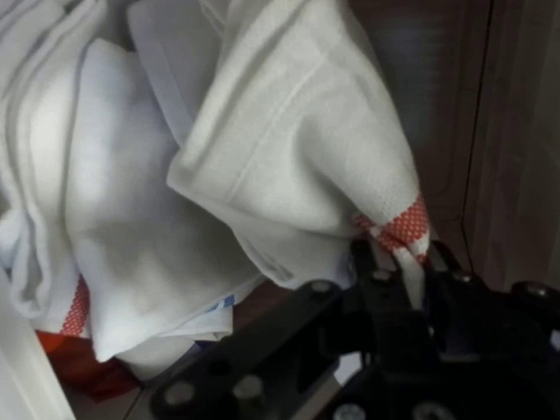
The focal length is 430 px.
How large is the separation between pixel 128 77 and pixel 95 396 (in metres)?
0.184

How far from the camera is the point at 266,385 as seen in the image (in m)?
0.091

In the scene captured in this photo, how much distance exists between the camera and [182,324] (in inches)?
8.78

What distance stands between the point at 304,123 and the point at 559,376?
0.369 feet

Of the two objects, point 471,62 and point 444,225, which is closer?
point 471,62

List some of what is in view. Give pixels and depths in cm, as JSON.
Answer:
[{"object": "white towel", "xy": [304, 139], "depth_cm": 16.0}]

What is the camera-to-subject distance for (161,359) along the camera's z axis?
26.3 centimetres

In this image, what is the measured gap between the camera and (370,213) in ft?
0.505

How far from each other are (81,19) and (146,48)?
0.027 meters

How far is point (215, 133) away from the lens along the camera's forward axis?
0.166 m

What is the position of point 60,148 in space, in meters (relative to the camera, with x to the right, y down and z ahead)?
(-0.092, -0.026, 0.189)

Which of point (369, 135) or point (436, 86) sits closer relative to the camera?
point (369, 135)

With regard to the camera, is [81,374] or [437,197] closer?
[81,374]

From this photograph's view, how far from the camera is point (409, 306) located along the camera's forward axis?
0.352 ft

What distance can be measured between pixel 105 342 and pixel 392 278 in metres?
0.150

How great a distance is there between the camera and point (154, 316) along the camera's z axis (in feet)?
0.703

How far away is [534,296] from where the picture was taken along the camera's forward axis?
11.3 centimetres

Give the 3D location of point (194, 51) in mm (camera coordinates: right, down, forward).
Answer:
(-37, -70, 192)
